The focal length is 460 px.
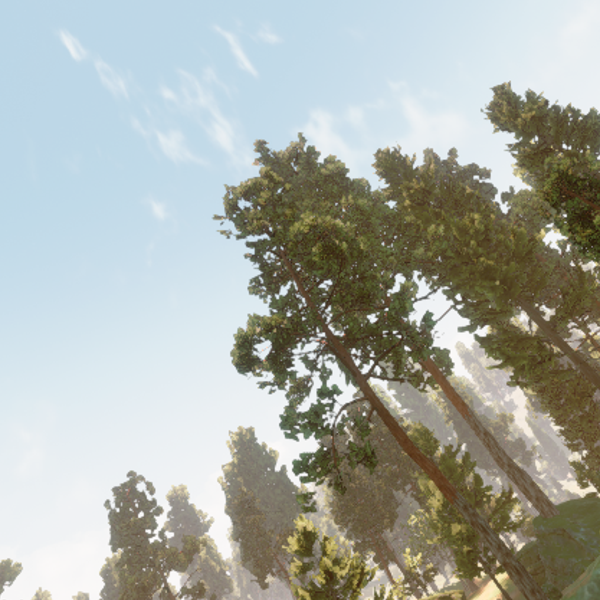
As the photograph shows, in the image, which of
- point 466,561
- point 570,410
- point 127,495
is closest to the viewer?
point 466,561

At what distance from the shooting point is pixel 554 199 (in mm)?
28772

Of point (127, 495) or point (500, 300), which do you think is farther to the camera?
point (127, 495)

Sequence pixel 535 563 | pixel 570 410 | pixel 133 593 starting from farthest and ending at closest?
1. pixel 133 593
2. pixel 570 410
3. pixel 535 563

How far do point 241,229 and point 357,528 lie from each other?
48160mm

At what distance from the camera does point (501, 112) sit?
5171 centimetres

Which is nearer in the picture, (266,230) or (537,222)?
(266,230)

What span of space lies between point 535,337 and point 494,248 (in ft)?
40.1

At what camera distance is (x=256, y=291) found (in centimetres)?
4792

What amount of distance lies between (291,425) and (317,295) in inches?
486

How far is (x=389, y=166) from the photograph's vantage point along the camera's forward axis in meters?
64.1

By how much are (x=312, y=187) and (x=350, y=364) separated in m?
31.7

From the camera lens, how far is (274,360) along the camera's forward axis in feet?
130

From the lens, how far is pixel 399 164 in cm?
6252

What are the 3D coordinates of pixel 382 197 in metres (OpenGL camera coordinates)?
(10.79, 13.66, -58.41)

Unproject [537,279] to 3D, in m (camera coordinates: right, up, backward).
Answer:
(28.60, 2.76, -54.22)

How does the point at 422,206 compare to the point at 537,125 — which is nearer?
the point at 537,125

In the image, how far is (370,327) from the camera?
1588 inches

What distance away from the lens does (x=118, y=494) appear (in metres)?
78.6

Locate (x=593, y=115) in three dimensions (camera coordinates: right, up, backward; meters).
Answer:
(29.82, 18.84, -43.57)

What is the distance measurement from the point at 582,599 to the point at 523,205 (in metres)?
42.5

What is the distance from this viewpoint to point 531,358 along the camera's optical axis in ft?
157

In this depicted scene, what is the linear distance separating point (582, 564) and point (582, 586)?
4.15m
